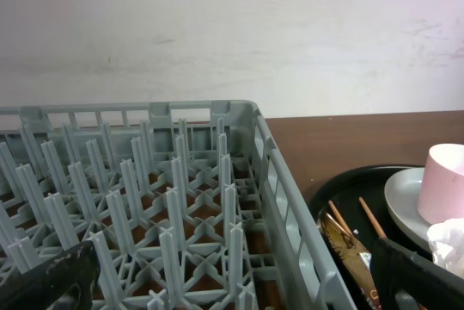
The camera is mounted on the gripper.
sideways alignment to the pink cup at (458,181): Right 22.9 cm
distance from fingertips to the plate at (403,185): 37.4 cm
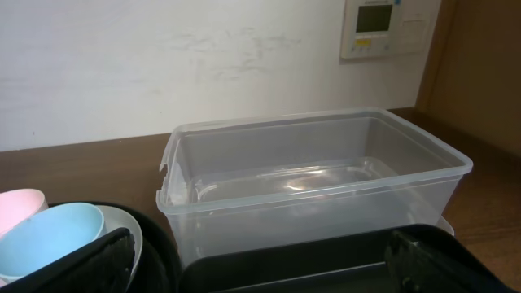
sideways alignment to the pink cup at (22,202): Left 23.9 cm
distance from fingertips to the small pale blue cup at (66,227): 23.6 cm
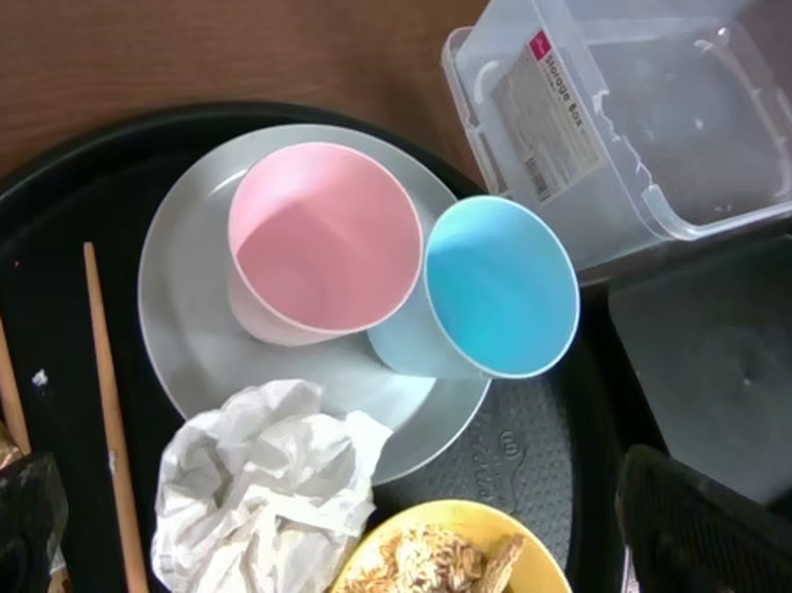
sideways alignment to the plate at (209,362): Left 6.3 cm
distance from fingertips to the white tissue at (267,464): 13.2 cm
